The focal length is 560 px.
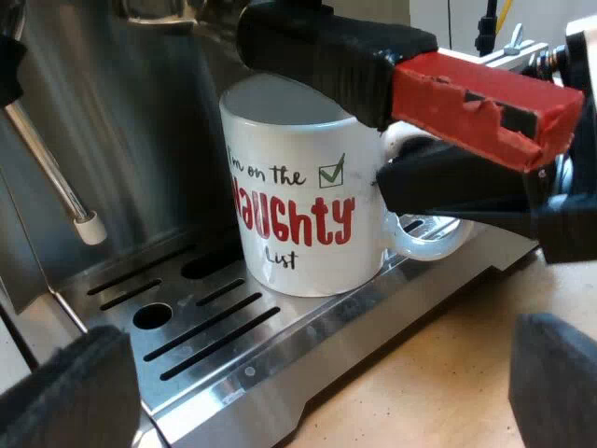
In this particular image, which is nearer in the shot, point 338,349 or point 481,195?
point 481,195

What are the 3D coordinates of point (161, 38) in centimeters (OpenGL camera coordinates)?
(-7.4, 10.2, -29.2)

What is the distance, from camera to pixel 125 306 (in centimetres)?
29.5

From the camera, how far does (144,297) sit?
0.299m

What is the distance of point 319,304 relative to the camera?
0.944ft

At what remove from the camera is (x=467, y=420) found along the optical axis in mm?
291

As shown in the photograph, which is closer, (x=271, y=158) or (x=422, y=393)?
(x=271, y=158)

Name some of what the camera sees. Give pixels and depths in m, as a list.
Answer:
- holder (326, 47): 0.173 m
- machine (121, 121): 0.296 m
- wooden table (448, 373): 0.316 m

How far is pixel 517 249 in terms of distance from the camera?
37.0 centimetres

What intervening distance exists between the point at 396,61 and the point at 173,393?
6.60 inches

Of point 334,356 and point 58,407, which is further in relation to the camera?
point 334,356

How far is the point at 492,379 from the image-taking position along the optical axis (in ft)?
1.023

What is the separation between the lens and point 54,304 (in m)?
0.303

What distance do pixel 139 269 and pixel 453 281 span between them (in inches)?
7.17

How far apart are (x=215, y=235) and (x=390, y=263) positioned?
0.108 meters

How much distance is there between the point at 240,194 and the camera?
27.4 cm

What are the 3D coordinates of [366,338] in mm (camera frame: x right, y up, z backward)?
(32, -53, -298)

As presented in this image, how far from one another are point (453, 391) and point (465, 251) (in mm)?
81
